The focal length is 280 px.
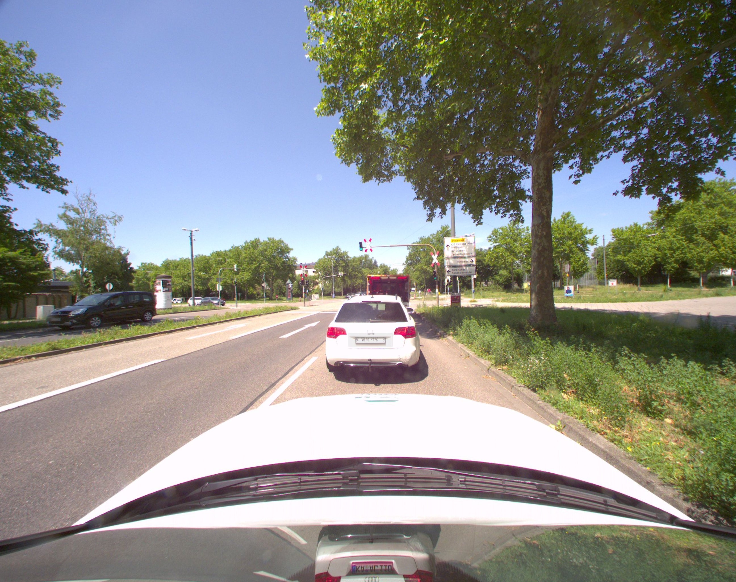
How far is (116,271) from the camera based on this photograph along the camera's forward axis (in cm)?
3397

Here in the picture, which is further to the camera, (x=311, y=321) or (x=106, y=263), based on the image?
(x=106, y=263)

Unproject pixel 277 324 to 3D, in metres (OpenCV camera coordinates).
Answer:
(-4.62, 1.67, 13.29)

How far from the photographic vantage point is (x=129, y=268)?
37.0 metres

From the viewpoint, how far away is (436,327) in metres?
10.3

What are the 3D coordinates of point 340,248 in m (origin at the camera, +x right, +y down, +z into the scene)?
(-9.14, -11.39, 77.81)

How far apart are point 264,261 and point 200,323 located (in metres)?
56.4

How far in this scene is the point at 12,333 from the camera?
1249 cm

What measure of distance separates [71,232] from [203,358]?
3709 cm

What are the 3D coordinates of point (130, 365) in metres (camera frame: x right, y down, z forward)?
(-5.27, 1.64, 5.97)

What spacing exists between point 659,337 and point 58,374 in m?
12.4

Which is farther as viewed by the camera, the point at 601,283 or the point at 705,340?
the point at 601,283

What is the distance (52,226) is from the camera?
2883cm

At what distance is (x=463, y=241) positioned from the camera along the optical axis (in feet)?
59.8

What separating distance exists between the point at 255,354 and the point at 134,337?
6.09 metres

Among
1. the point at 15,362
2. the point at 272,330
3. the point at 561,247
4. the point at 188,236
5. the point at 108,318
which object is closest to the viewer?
the point at 15,362

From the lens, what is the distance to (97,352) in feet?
24.7

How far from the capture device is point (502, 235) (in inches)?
2029

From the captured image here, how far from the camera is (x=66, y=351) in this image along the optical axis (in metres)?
7.57

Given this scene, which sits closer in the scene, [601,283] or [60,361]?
[60,361]

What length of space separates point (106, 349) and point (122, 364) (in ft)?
9.12

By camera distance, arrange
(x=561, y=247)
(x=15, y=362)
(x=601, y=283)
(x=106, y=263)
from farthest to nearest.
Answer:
(x=601, y=283)
(x=561, y=247)
(x=106, y=263)
(x=15, y=362)

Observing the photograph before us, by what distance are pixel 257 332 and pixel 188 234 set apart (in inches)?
1376
